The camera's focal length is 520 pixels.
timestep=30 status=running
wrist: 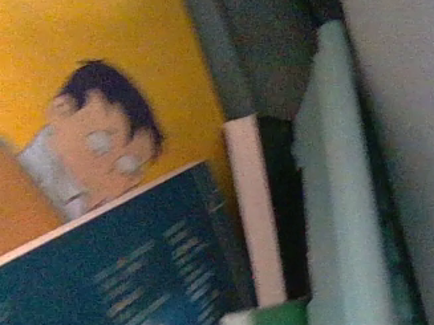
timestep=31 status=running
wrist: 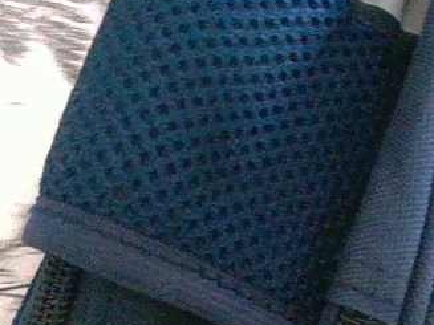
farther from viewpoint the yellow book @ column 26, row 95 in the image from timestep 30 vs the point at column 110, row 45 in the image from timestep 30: point at column 110, row 45 in the image from timestep 30
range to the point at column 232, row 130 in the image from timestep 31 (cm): 8.9
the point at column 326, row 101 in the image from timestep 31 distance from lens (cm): 9.3
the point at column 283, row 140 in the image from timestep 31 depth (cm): 9.0
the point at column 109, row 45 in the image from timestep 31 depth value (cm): 9.3
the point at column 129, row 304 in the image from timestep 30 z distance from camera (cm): 15.3
